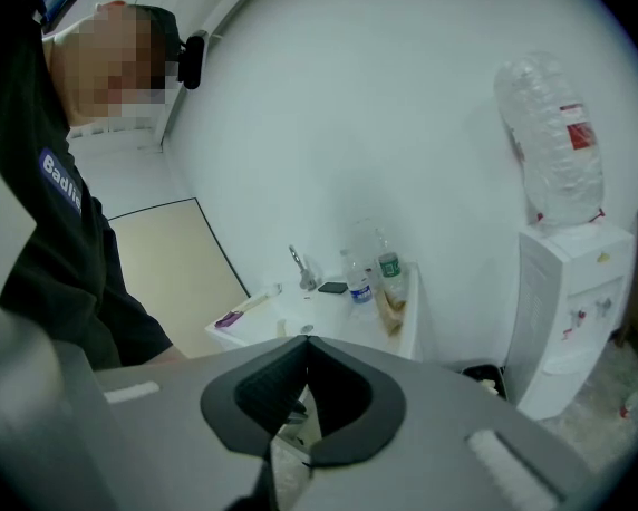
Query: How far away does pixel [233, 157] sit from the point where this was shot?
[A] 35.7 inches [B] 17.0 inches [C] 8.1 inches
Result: A
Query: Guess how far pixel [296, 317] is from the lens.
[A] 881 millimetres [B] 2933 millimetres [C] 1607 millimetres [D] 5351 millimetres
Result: A
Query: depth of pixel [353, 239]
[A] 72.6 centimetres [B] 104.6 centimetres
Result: A
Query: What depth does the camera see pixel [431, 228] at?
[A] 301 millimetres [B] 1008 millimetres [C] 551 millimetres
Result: C
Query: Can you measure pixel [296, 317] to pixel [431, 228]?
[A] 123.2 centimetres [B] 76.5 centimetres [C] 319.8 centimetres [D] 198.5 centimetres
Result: B
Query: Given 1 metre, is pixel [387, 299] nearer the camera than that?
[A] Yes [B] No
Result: A
